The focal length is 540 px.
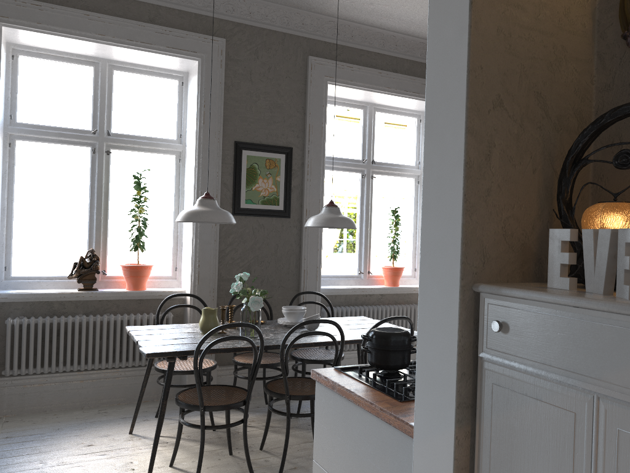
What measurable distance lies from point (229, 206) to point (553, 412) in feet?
12.1

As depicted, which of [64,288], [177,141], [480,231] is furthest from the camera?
[177,141]

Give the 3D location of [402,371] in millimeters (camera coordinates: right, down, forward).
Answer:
(262, 550, 2230)

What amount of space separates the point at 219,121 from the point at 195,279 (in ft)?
4.24

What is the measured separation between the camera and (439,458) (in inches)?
55.1

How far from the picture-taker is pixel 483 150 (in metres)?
1.37

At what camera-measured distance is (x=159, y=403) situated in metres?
4.05

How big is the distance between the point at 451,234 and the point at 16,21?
3786 mm

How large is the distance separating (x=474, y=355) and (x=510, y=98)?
666mm

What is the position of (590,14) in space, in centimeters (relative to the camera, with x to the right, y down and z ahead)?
(72, -63, 155)

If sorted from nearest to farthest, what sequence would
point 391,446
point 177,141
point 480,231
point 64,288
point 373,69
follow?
point 480,231
point 391,446
point 64,288
point 177,141
point 373,69

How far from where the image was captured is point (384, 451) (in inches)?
67.9

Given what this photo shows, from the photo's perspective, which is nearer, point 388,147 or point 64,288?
point 64,288

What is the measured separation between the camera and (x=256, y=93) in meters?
4.61

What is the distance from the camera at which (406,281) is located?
19.0 feet

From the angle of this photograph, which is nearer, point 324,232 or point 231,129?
point 231,129

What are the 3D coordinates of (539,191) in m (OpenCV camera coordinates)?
(0.54, -0.12, 1.46)

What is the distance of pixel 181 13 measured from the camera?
14.2 ft

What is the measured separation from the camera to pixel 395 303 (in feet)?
18.2

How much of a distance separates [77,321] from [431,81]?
360 cm

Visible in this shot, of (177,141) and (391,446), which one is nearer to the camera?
(391,446)

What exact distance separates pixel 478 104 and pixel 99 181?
380 centimetres

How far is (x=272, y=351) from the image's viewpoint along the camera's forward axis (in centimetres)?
472
